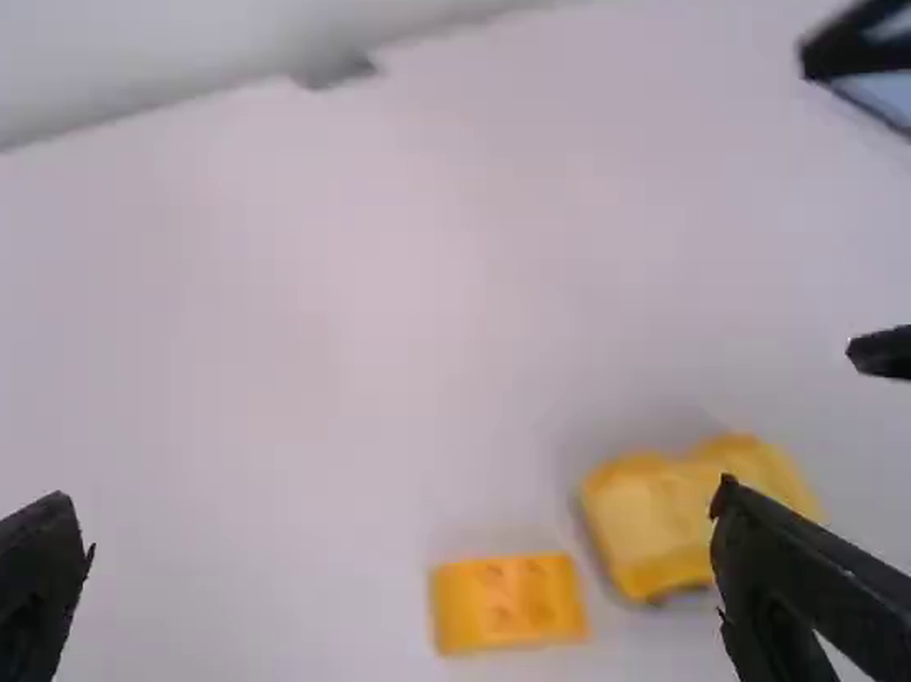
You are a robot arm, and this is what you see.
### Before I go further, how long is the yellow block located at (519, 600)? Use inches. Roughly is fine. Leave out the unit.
2

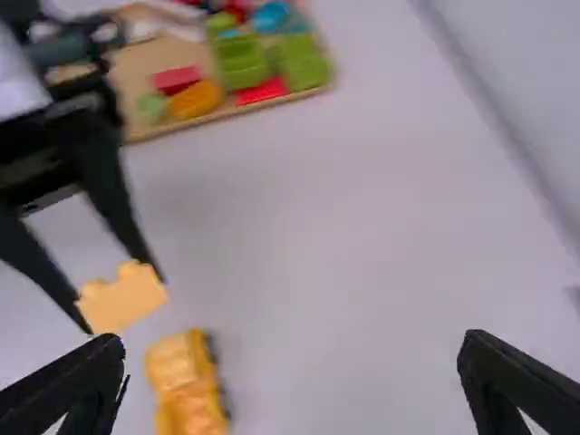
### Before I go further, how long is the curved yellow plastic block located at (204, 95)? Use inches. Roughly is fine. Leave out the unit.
3

